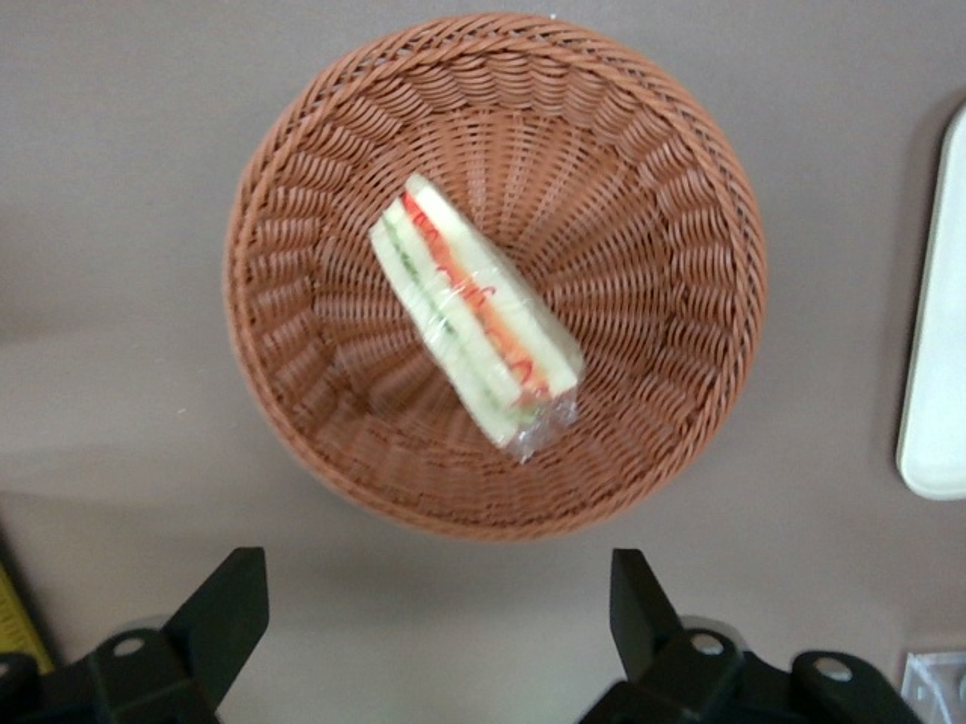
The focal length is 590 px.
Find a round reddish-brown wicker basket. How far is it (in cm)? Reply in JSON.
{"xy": [664, 181], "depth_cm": 31.7}
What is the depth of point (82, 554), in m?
0.451
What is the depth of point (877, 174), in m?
0.338
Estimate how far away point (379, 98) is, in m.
0.292
